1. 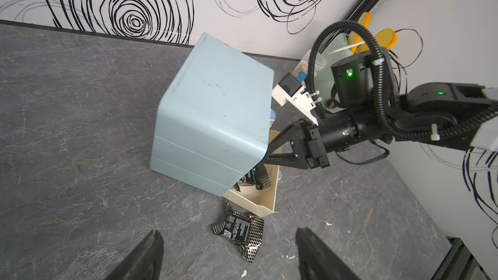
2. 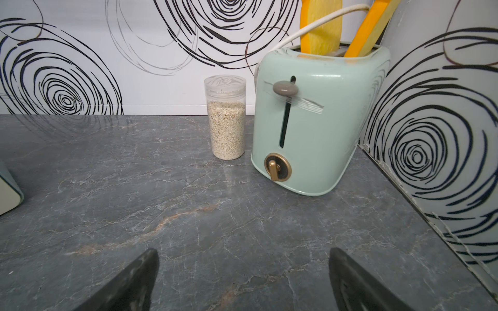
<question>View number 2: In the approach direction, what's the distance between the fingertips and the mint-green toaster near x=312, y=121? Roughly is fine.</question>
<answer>The approach depth from the fingertips to the mint-green toaster near x=312, y=121 is about 110 millimetres.</answer>
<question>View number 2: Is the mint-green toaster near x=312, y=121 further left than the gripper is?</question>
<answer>No</answer>
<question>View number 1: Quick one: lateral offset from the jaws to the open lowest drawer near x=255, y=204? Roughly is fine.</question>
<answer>The arm's lateral step to align the jaws with the open lowest drawer near x=255, y=204 is 43 millimetres right.</answer>
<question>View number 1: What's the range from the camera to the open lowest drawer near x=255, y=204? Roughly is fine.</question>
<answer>Measured from the camera, the open lowest drawer near x=255, y=204 is 312 millimetres away.</answer>
